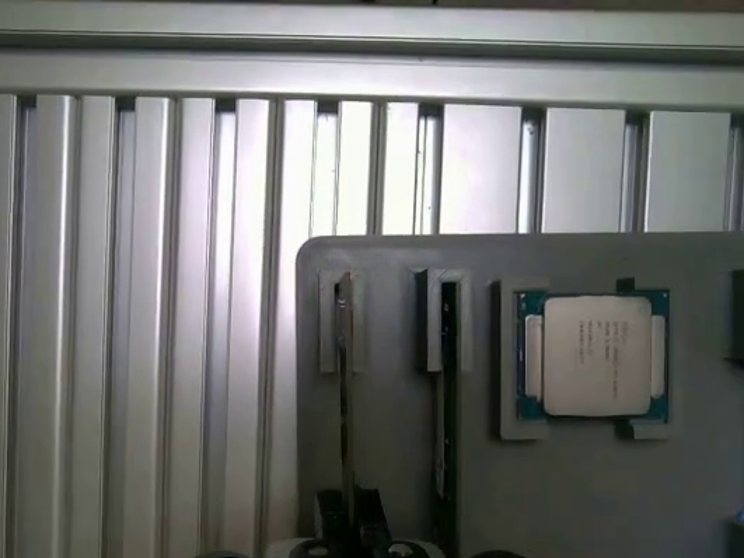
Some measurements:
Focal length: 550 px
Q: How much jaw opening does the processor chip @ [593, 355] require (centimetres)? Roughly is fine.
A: 4 cm.
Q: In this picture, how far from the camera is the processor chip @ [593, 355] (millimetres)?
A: 191 mm.
